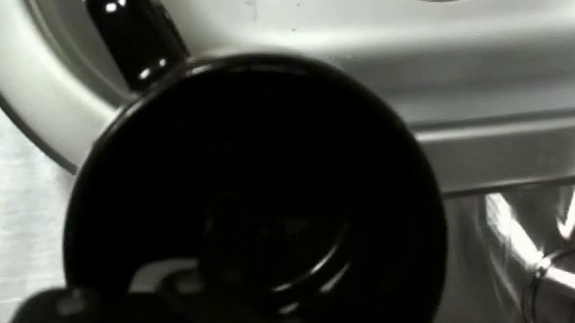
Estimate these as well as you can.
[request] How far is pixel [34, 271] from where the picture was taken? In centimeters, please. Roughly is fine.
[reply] 34cm
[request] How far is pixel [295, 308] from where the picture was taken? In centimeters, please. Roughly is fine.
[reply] 18cm
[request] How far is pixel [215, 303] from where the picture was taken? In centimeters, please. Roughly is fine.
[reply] 11cm
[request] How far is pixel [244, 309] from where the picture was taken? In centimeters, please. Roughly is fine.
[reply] 11cm
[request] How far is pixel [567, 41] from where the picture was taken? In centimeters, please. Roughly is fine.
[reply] 43cm
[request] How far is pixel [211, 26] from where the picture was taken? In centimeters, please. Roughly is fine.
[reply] 41cm
